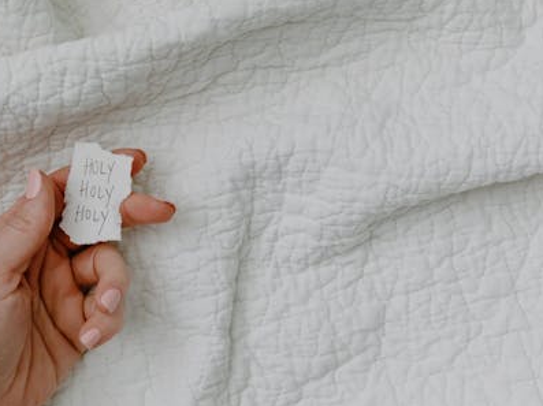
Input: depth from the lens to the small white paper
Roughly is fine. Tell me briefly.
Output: Roughly 0.75 m from the viewpoint.
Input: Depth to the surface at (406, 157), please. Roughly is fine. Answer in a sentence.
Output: The depth is 0.75 m.
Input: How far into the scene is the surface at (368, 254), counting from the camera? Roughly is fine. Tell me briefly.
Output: 0.77 m, roughly.
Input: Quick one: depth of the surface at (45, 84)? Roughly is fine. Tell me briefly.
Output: 0.74 m, roughly.
